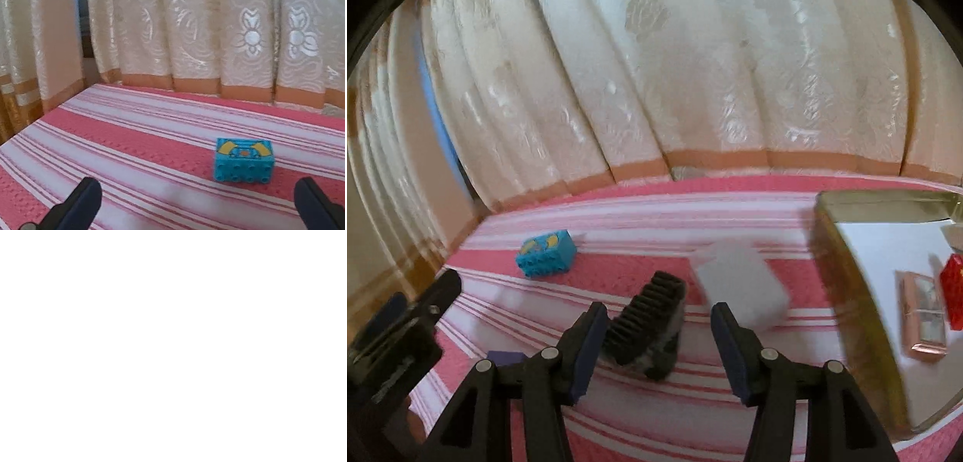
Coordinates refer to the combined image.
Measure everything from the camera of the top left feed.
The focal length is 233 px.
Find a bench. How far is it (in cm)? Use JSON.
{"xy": [135, 141], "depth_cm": 31.1}
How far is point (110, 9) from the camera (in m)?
0.411
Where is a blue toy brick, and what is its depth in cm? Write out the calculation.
Position in the image: (243, 159)
Endpoints: (214, 159), (275, 162)
Apparent size = sqrt((275 - 214)**2 + (162 - 159)**2) = 61 px
True size ~ 6.4 cm
Distance from the camera = focal length * true size / apparent size = 233 * 6.4 / 61 = 24.4 cm
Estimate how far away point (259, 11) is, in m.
0.320
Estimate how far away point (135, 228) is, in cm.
19.0
